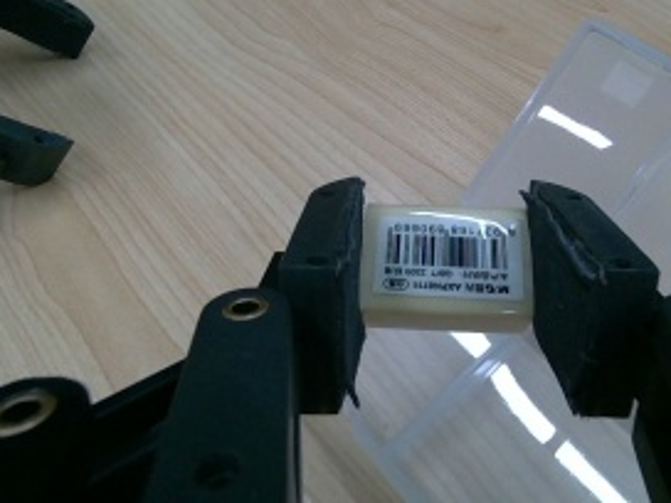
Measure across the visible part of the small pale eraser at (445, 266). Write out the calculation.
Real span ≈ 2.2 cm
Opposite edges: (444, 328), (447, 208)
Span in pixels = √((447 - 444)² + (328 - 208)²) = 120 px
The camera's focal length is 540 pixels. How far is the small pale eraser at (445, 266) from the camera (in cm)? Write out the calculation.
Distance from the camera = focal length · real span / span in pixels = 540 · 2.2 / 120 = 9.9 cm
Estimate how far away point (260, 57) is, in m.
0.258
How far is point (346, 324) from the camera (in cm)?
7.7
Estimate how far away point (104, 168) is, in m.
0.211
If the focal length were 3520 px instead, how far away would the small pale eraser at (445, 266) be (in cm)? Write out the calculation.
Distance from the camera = focal length · real span / span in pixels = 3520 · 2.2 / 120 = 64.5 cm
